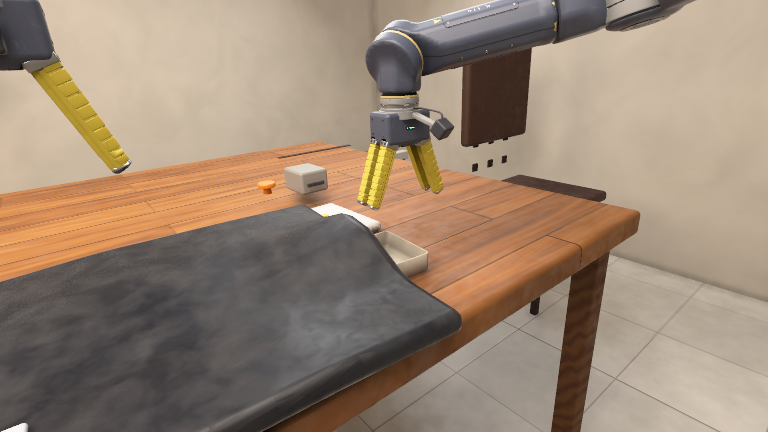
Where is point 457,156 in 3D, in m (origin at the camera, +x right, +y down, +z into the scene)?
(0.559, -0.452, 3.132)

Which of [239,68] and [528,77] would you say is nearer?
[528,77]

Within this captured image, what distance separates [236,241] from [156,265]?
0.128 metres

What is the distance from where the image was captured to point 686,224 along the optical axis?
2068mm

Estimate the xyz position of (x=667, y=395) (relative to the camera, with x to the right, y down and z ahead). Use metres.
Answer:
(0.968, 0.613, 1.406)

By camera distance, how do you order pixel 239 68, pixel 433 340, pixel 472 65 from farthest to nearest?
pixel 239 68 > pixel 472 65 > pixel 433 340

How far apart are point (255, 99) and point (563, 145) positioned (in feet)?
7.002

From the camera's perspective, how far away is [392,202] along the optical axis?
1078 millimetres

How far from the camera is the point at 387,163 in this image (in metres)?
0.664

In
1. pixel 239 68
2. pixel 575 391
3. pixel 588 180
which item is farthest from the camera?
pixel 239 68

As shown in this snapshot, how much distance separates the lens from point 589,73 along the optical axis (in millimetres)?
2246

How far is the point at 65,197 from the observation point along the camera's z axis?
4.108ft

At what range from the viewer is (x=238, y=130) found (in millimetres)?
2996

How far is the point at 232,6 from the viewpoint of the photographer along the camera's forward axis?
2.769 meters

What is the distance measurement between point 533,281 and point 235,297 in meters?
0.474

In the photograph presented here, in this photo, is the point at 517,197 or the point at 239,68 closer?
the point at 517,197

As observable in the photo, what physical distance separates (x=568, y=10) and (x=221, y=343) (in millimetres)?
632

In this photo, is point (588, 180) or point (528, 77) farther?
point (588, 180)

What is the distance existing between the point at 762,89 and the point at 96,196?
2550mm

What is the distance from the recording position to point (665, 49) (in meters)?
1.955

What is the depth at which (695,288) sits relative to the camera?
2030 millimetres

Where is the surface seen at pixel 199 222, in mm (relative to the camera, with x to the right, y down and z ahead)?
(-446, 16, 995)

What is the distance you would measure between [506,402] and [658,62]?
5.740ft
